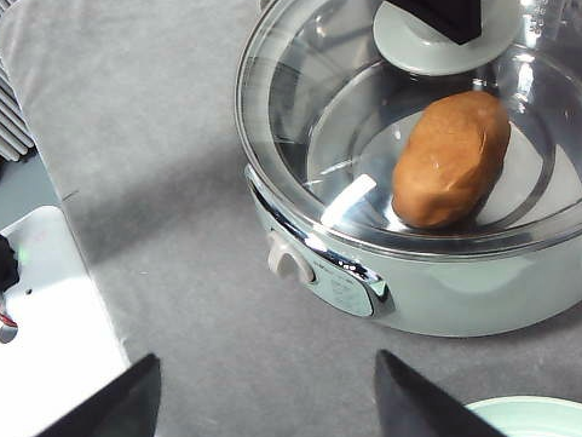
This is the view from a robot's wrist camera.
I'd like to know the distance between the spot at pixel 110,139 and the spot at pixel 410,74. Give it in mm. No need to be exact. 346 mm
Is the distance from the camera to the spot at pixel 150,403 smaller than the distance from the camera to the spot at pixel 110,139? yes
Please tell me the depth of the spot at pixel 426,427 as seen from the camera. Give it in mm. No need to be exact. 91 mm
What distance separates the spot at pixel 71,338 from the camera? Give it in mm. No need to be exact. 435 mm
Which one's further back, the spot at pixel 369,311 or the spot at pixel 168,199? the spot at pixel 168,199
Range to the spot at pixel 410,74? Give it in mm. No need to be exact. 274 mm
